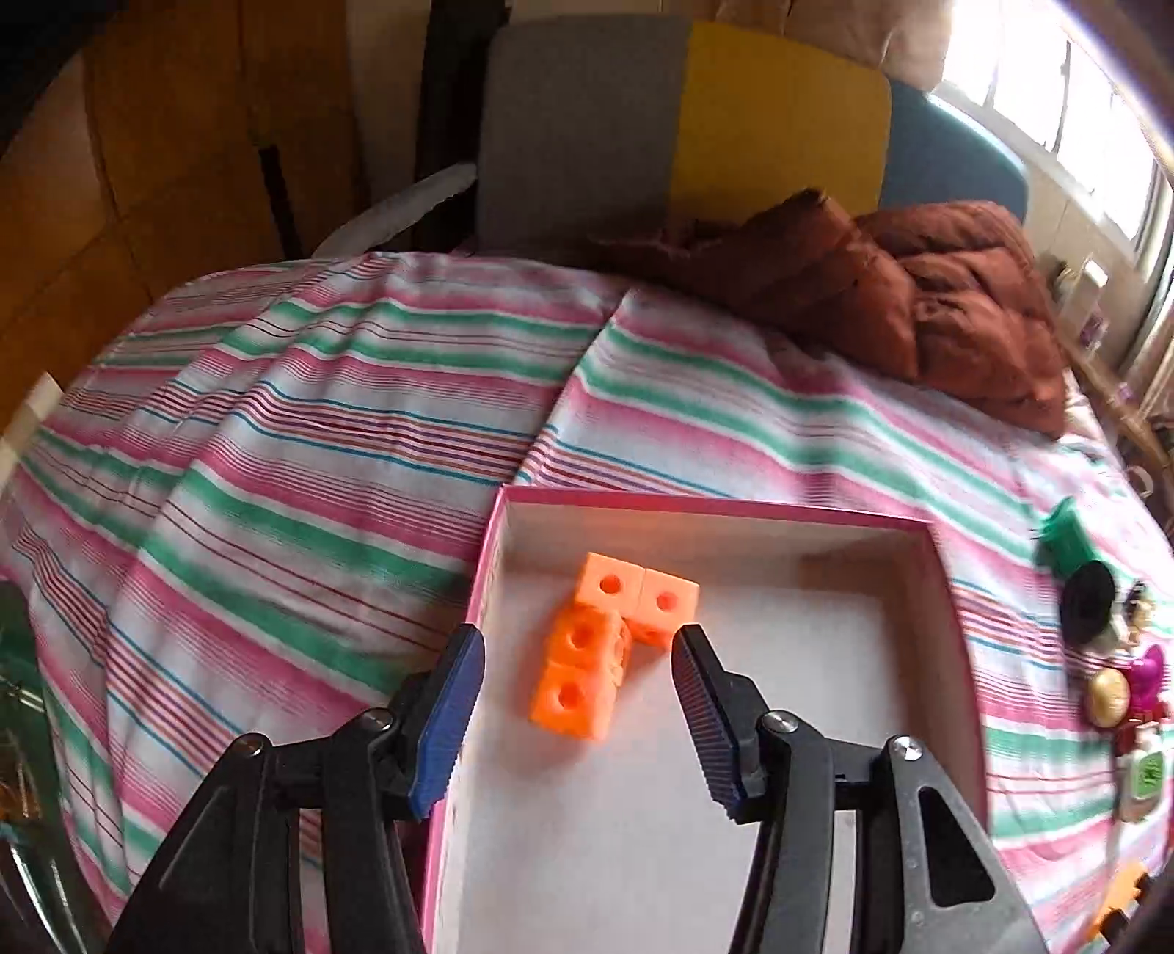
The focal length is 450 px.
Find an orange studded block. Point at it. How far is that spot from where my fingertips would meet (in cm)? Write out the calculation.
Where the fingertips would meet: pixel (576, 629), depth ≈ 13.1 cm
Orange studded block: pixel (666, 604), depth ≈ 14.7 cm
Forward = object depth − fingertip depth = 14.7 − 13.1 = 1.6 cm
Right of the fingertips ≈ 3.0 cm
Down from the fingertips ≈ -0.4 cm
Distance = √(forward² + right² + down²) = √(1.6² + 3.0² + (-0.4)²) = 3.4 cm
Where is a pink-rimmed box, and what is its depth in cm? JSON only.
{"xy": [569, 846], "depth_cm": 11.4}
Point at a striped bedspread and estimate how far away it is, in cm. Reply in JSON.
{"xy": [242, 521], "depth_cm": 18.8}
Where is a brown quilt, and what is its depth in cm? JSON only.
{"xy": [935, 296], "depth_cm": 28.4}
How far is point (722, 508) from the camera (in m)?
0.161
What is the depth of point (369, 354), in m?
0.262
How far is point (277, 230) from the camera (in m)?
0.732
